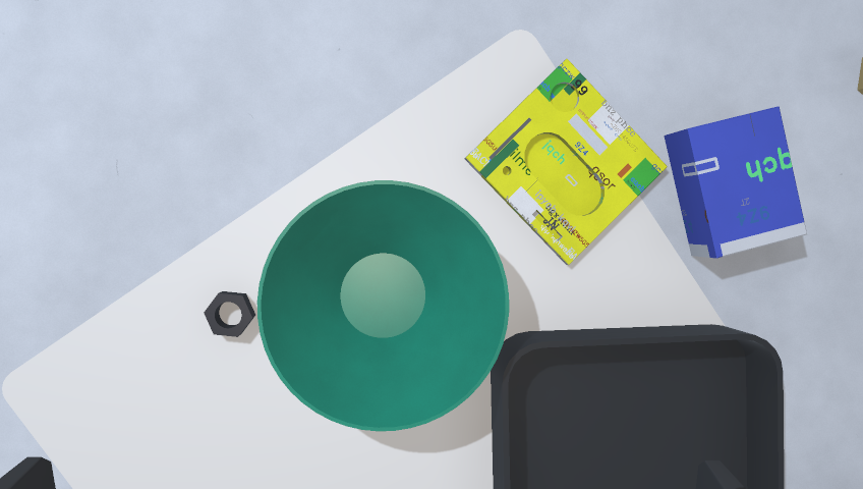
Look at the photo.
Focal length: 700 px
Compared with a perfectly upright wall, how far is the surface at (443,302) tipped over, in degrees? ~37°
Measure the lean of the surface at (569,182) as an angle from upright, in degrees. ~90°
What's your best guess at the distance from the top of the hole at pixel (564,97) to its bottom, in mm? ~4 mm
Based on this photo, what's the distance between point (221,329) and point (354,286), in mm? ~86 mm
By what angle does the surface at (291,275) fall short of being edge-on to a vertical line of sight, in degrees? ~34°
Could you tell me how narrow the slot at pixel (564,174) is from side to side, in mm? ~31 mm
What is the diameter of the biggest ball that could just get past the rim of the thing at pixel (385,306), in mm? ~136 mm
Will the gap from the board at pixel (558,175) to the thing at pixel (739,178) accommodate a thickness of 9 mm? no
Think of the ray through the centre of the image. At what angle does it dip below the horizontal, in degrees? ~85°
